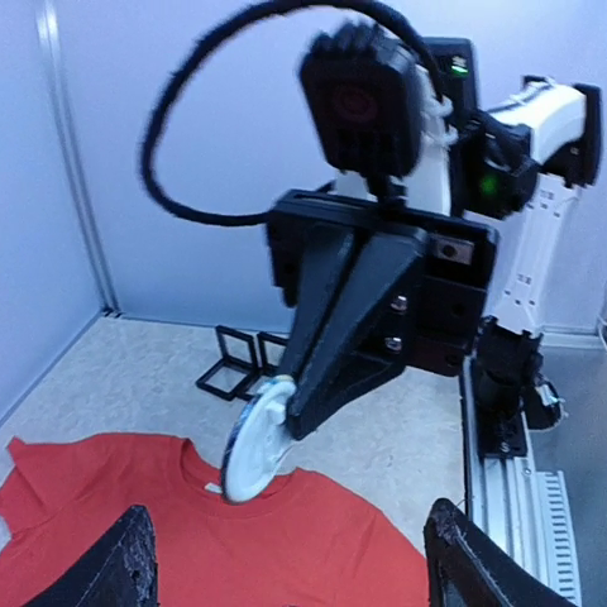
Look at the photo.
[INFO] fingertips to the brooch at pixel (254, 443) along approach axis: 0.035 m.
